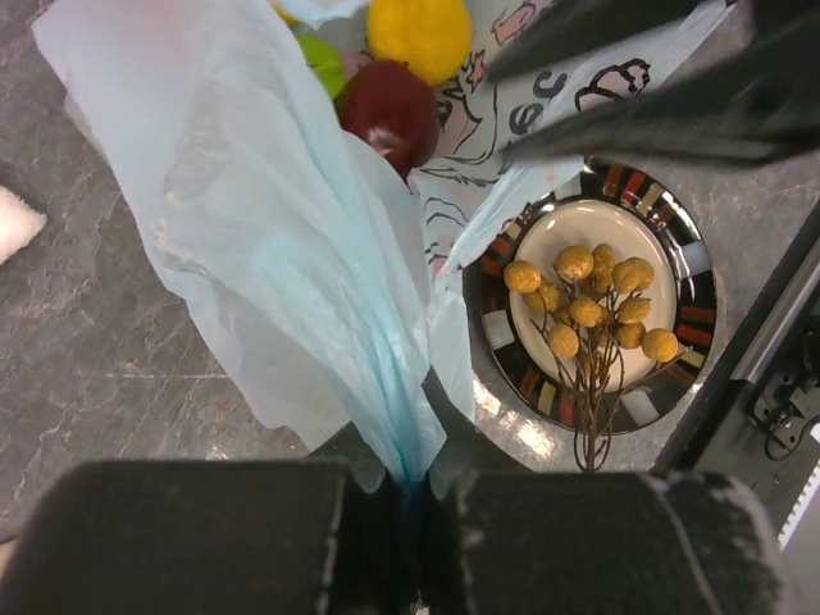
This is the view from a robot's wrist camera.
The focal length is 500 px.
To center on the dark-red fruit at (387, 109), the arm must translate left.
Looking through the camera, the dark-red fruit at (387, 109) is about 0.32 meters away.
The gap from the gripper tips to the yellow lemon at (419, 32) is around 0.28 meters.
